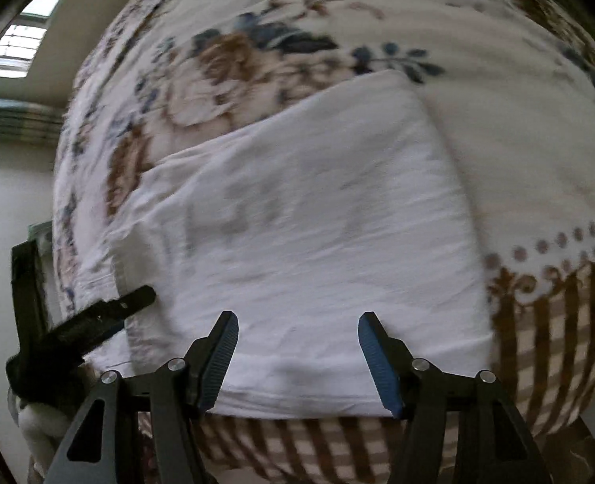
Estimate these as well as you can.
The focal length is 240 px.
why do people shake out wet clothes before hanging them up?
To reduce wrinkles.
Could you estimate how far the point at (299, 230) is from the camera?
153 millimeters
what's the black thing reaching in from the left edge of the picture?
It looks like a second robot gripper.
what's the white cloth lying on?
The white cloth is lying on a floral bedspread with a checkered border.
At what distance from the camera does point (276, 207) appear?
157 millimeters
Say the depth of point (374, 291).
134 millimeters
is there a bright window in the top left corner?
Yes, there is.
